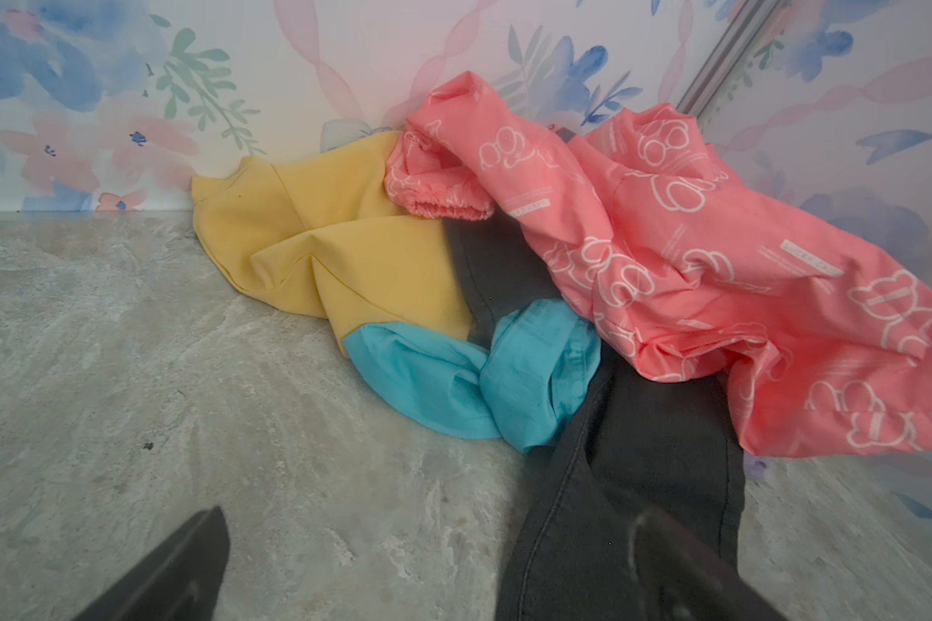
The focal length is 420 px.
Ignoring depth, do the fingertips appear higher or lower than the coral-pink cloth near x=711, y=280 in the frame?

lower

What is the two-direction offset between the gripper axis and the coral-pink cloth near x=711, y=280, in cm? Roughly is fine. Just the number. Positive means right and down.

+21, +5

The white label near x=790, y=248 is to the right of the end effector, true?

yes

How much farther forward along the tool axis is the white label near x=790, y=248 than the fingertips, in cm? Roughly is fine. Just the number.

19

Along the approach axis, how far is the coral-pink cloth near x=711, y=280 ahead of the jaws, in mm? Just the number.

214

